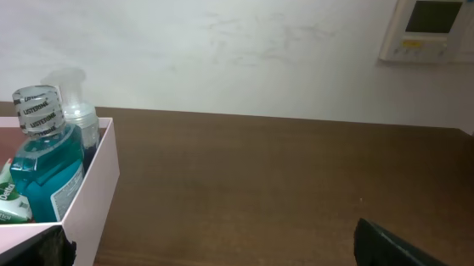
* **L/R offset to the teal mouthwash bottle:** left: 12.3 centimetres
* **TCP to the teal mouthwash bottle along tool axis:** 11.7 centimetres
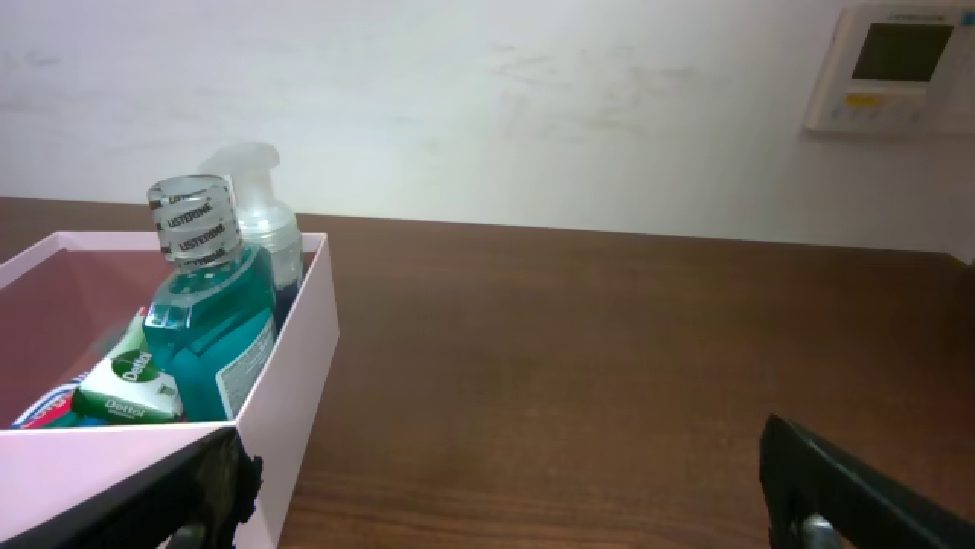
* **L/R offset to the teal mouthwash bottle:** left: 12.3 centimetres
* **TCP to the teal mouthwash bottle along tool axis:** 11.6 centimetres
